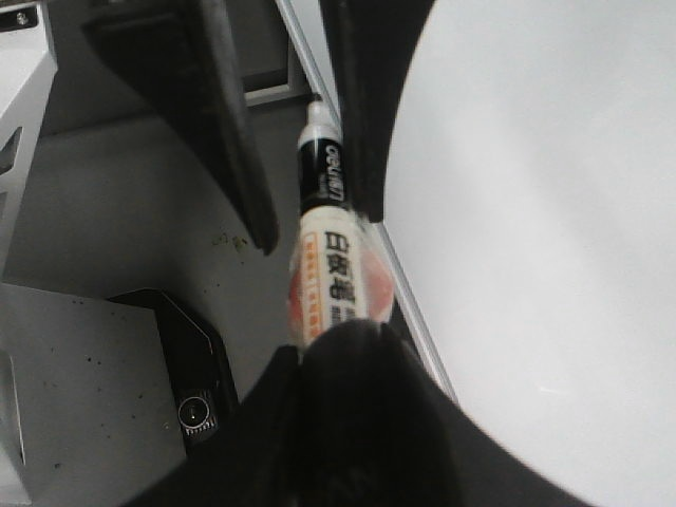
Determine whether point (x=219, y=279) or point (x=259, y=436) is closer to the camera.
a) point (x=219, y=279)
b) point (x=259, y=436)
b
distance from camera to point (x=73, y=146)?
a) 1241 mm
b) 2249 mm
a
From the camera's point of view, is point (x=171, y=226) or point (x=480, y=202) farther away?
a) point (x=171, y=226)
b) point (x=480, y=202)
a
Please tell me the depth of point (x=37, y=209) as seen from the camera.
a) 1173 mm
b) 1835 mm
a
Can you tell how far point (x=132, y=182) is from the camera?
a) 816 mm
b) 1223 mm
b
How far apart, point to point, are point (x=132, y=182) and point (x=259, y=436)?
a) 804 mm
b) 1246 mm
b
